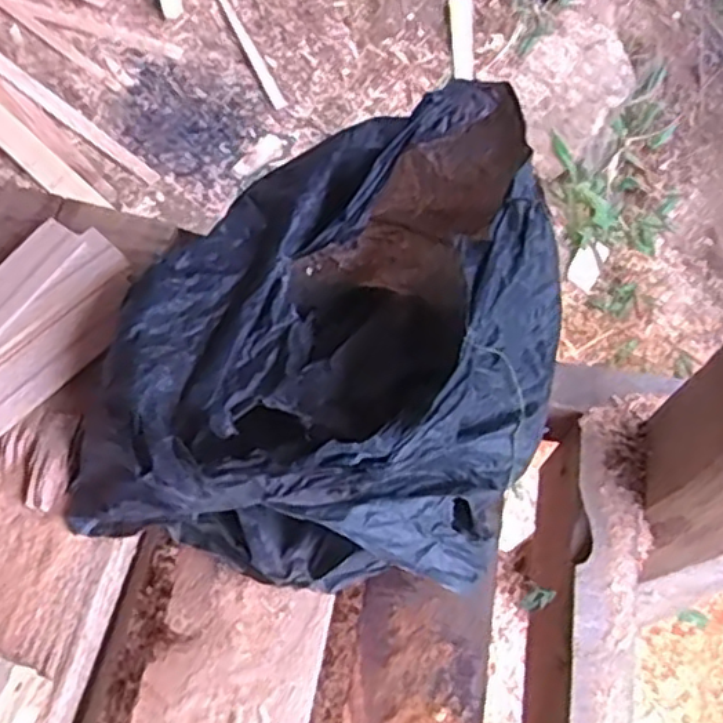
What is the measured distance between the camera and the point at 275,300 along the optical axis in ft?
1.527

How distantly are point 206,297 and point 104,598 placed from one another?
181 millimetres

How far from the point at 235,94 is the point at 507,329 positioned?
1203mm

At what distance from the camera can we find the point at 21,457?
0.467m

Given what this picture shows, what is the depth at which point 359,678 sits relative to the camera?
0.456 metres

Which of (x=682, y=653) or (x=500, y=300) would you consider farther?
(x=682, y=653)

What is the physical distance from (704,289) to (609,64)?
48.7 centimetres

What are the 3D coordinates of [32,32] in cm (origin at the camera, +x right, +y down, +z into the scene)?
(-60.4, -60.4, 148.5)

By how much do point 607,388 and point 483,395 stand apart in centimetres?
15.6

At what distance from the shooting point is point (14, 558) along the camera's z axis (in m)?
0.460

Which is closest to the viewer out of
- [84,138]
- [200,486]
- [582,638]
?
[200,486]

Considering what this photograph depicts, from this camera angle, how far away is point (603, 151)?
64.27 inches

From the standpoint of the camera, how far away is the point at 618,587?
0.502 m

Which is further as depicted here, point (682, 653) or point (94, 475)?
point (682, 653)

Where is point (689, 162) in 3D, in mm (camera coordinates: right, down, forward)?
(696, -424, 1760)

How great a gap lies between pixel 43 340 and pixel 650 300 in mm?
1392

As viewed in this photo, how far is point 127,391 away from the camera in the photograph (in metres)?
0.422

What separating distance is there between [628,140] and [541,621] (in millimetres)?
1431

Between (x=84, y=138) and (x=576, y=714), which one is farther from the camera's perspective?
(x=84, y=138)

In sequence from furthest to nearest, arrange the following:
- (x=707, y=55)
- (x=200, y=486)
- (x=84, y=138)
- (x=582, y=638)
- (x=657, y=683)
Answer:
(x=707, y=55)
(x=84, y=138)
(x=657, y=683)
(x=582, y=638)
(x=200, y=486)

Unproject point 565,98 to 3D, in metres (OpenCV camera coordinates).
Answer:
(0.377, -0.487, 1.529)

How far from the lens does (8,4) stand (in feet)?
4.888

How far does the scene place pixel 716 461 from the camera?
17.48 inches
